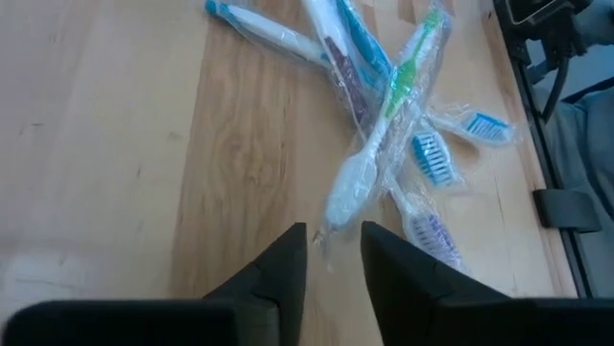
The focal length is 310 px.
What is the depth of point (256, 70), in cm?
15.0
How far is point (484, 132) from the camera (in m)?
0.18
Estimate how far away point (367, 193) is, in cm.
12.2
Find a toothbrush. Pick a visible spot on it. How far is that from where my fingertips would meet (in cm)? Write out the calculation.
Where the fingertips would meet: at (337, 230), depth ≈ 11.0 cm
Toothbrush: at (484, 130), depth ≈ 17.9 cm
Ahead = object depth - fingertip depth = 17.9 - 11.0 = 6.9 cm
Right of the fingertips ≈ 9.2 cm
Down from the fingertips ≈ -4.6 cm
Distance = √(ahead² + right² + down²) = √(6.9² + 9.2² + (-4.6)²) = 12.4 cm
